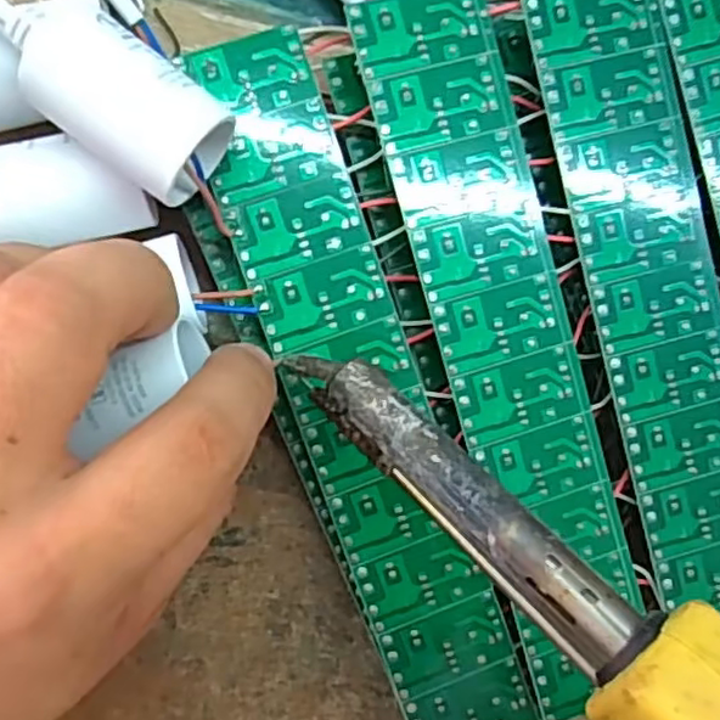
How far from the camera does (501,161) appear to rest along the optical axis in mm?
211

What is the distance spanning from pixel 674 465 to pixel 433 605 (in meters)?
0.081

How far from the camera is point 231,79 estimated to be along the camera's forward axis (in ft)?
0.666

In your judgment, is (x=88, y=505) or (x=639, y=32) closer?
(x=88, y=505)

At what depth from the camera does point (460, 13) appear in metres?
0.209

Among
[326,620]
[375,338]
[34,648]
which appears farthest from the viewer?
[326,620]

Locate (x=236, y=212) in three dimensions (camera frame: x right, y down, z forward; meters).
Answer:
(-0.033, -0.039, 0.202)

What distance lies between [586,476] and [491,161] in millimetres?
92

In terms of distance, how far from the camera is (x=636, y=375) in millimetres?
218

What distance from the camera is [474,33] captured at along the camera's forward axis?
0.689 ft

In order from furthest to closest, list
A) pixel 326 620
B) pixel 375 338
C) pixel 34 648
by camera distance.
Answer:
pixel 326 620 > pixel 375 338 > pixel 34 648

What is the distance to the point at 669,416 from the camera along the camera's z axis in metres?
0.220

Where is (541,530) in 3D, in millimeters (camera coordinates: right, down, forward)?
(38, 35, 155)

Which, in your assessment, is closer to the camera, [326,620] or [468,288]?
[468,288]

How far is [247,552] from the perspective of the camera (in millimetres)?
229

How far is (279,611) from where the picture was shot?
23.0cm

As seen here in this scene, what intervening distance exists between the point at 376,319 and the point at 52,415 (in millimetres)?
94

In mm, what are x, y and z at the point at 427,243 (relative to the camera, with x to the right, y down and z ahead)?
(18, -31, 206)

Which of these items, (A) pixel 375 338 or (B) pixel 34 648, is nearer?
(B) pixel 34 648

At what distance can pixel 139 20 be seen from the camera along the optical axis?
220 mm

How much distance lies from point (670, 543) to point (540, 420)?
0.054 m

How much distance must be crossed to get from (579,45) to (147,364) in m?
0.148
